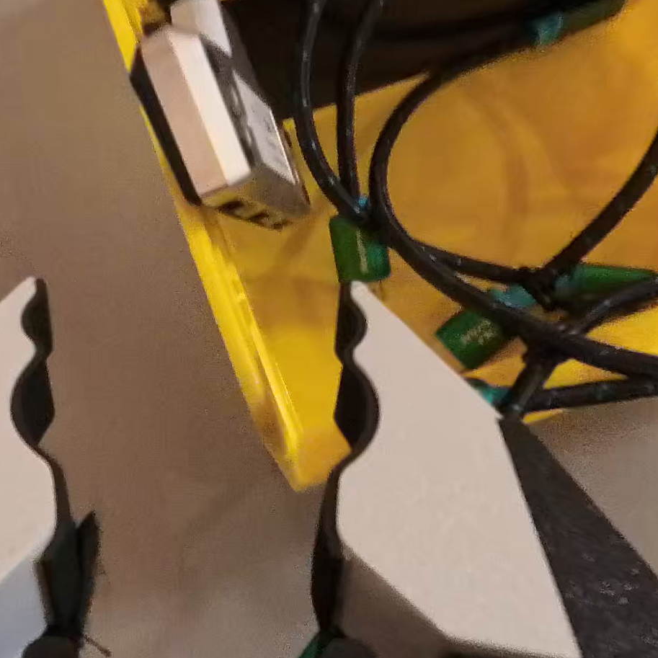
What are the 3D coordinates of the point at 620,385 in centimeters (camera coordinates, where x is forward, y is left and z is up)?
(17.9, -7.3, -1.5)

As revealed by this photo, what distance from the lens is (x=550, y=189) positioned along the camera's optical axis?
0.265m

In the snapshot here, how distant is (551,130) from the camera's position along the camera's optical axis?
0.894ft

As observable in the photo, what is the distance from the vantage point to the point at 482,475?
0.088 m

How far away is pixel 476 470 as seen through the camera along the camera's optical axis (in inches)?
3.47

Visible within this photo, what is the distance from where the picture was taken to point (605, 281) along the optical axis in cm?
23.3

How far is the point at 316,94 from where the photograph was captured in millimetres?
245

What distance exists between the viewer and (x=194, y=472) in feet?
0.723

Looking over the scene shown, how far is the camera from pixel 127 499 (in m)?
0.215

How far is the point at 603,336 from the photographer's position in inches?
7.95
